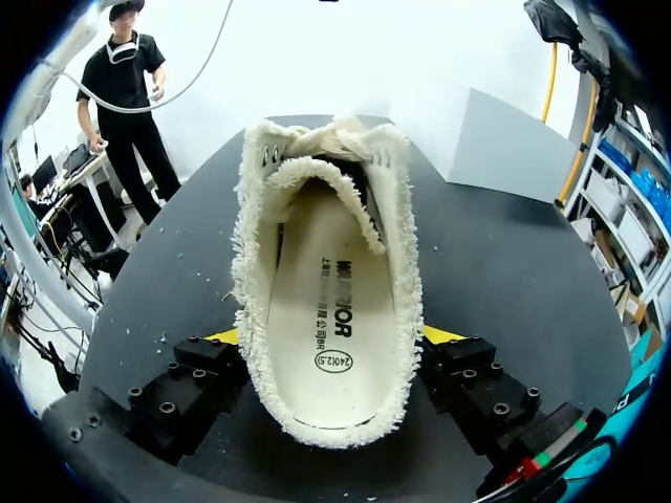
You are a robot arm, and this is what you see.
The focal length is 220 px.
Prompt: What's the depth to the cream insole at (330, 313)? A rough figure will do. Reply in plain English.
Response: From the viewpoint of this photo, the cream insole at (330, 313) is 103 millimetres away.

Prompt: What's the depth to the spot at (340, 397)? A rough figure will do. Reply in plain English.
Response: From the viewpoint of this photo, the spot at (340, 397) is 74 millimetres away.

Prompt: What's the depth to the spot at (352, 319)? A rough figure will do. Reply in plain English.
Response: From the viewpoint of this photo, the spot at (352, 319) is 100 millimetres away.

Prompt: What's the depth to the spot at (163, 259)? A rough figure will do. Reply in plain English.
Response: From the viewpoint of this photo, the spot at (163, 259) is 160 millimetres away.

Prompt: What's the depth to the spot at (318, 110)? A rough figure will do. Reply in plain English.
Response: From the viewpoint of this photo, the spot at (318, 110) is 1172 millimetres away.

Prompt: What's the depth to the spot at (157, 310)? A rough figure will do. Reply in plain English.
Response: From the viewpoint of this photo, the spot at (157, 310) is 124 millimetres away.

